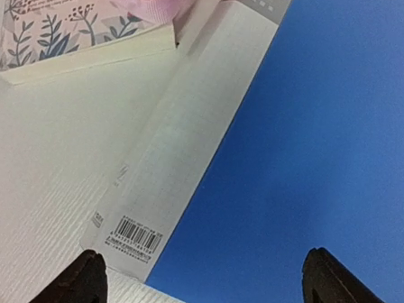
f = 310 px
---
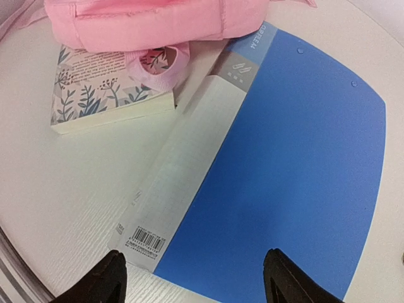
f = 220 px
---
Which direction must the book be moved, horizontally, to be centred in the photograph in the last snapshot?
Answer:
right
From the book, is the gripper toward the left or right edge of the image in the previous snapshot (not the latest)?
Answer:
right
